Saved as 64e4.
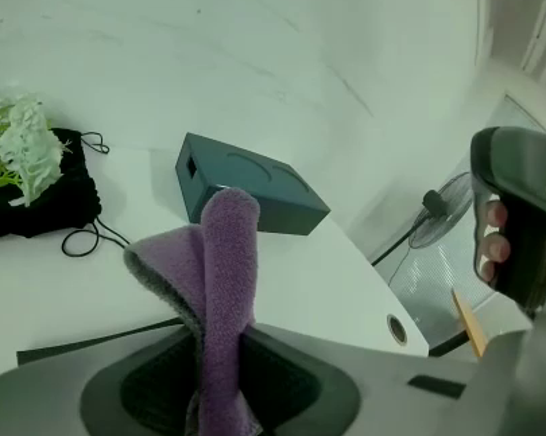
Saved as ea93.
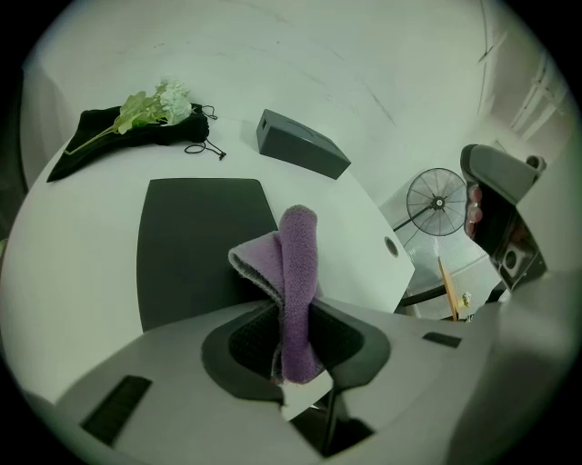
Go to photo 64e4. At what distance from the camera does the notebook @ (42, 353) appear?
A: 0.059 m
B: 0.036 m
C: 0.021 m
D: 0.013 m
A

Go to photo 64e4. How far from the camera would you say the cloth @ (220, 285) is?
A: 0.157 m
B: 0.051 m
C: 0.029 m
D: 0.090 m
D

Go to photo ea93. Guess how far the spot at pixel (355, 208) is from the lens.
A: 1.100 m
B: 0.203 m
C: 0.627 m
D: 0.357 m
D

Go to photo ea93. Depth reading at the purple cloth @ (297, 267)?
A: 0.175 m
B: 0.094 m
B

